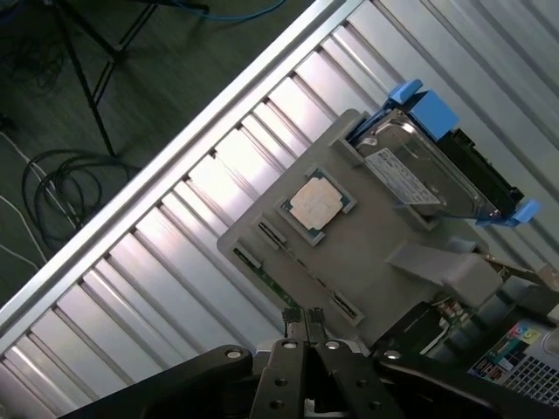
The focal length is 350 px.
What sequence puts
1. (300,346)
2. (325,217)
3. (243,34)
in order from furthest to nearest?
(243,34), (325,217), (300,346)

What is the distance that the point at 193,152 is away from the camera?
1.214ft

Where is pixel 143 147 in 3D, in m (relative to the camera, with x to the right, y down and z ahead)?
(-0.475, -0.235, 1.209)

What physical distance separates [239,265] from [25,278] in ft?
4.12

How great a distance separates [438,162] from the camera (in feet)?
0.73

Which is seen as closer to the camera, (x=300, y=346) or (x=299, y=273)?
(x=300, y=346)

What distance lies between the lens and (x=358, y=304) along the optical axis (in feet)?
1.19

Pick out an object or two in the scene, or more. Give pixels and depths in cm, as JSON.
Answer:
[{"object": "ram", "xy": [272, 282], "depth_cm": 35.5}]

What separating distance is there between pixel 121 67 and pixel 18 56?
14.96 inches

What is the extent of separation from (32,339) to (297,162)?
0.35 metres

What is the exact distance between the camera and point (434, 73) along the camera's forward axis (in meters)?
0.37

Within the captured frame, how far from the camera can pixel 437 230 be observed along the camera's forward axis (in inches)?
14.41

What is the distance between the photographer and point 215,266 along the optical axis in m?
0.37

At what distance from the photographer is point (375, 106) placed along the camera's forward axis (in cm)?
37.0

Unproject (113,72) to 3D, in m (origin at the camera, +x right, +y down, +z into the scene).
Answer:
(-0.585, -0.502, 1.206)

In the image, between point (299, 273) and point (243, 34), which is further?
point (243, 34)

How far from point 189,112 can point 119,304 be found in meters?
0.96

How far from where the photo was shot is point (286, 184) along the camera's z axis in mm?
362
